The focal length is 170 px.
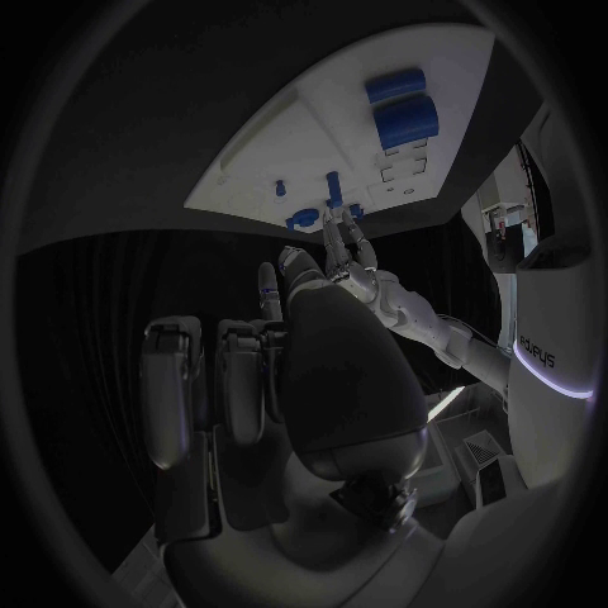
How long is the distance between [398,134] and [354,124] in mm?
52

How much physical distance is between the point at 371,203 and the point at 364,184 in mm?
104

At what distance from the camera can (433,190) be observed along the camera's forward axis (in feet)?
1.00

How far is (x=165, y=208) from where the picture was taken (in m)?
0.22

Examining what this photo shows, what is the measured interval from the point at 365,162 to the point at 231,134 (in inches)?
7.66

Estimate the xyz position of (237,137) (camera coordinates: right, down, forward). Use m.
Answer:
(-0.065, -0.141, 0.140)

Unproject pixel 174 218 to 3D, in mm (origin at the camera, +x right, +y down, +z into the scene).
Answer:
(-236, -131, 256)

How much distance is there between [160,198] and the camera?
0.621 ft

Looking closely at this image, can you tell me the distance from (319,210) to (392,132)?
0.28 m

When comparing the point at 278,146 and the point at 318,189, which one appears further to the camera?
the point at 318,189

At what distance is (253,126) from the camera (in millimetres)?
129

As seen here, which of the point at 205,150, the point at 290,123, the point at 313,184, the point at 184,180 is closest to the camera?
the point at 290,123

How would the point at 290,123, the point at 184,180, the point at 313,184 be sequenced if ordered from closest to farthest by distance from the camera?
1. the point at 290,123
2. the point at 184,180
3. the point at 313,184

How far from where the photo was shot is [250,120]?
12.8cm

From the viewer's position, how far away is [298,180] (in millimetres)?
222

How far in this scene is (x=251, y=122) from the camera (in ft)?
0.42

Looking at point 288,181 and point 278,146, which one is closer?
point 278,146

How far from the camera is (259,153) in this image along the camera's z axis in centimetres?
15.4

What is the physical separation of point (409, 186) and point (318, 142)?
10.08 inches

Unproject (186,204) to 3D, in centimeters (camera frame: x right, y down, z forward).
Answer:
(-18.0, -12.9, 22.1)

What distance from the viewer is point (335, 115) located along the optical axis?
0.13 meters

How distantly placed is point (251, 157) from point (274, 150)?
0.03m

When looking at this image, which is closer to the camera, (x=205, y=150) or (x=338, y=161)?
(x=205, y=150)
